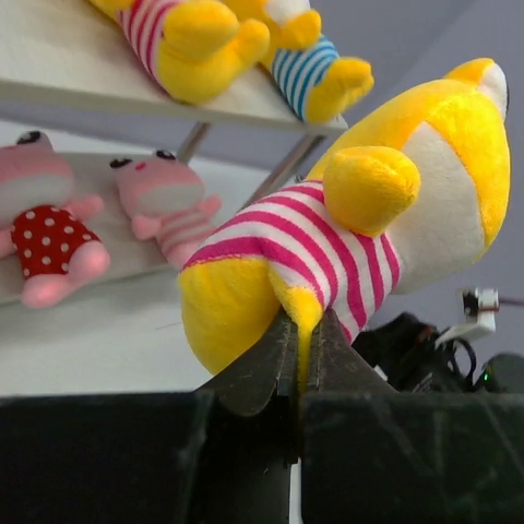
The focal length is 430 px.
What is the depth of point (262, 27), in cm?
33.2
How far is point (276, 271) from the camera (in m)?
0.126
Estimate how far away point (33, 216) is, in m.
0.430
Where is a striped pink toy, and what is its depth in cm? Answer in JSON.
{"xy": [164, 199], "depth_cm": 56.2}
